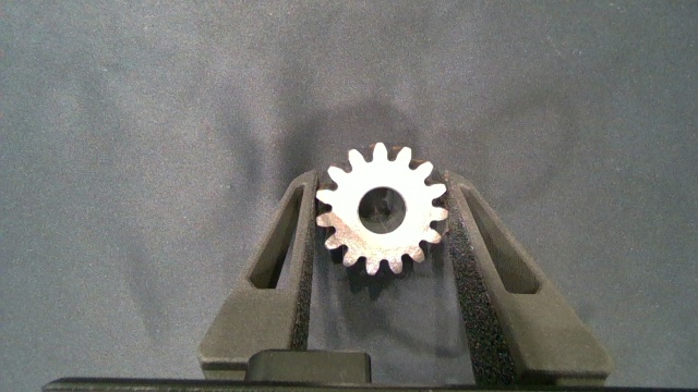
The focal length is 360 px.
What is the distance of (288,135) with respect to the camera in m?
0.133

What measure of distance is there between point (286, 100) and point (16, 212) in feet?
0.371

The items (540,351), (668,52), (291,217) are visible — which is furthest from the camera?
(668,52)

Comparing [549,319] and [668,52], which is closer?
[549,319]

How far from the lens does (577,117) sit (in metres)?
0.134

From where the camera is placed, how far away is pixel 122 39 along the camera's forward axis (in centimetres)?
12.7

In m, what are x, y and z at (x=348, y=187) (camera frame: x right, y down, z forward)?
(0.000, -0.003, 0.116)

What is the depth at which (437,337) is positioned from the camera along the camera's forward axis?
14.7 centimetres

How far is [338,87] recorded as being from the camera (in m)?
0.131

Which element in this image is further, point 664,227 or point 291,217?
point 664,227

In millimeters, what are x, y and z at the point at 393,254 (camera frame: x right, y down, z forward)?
(15, 20, 118)

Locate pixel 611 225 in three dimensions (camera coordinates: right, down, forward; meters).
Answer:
(0.106, 0.012, 0.141)

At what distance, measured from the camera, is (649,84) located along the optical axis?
0.133m

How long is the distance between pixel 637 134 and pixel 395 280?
110 millimetres

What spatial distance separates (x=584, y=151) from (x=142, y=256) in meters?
0.178

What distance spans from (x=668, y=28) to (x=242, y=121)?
161 millimetres

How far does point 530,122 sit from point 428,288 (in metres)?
0.076

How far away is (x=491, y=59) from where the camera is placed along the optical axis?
0.130 meters

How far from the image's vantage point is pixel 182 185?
135mm

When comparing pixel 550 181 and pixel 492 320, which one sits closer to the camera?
pixel 492 320

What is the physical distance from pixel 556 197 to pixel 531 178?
0.044 ft

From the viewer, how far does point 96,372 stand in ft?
0.479

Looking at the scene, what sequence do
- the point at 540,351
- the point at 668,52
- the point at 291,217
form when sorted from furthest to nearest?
the point at 668,52
the point at 291,217
the point at 540,351
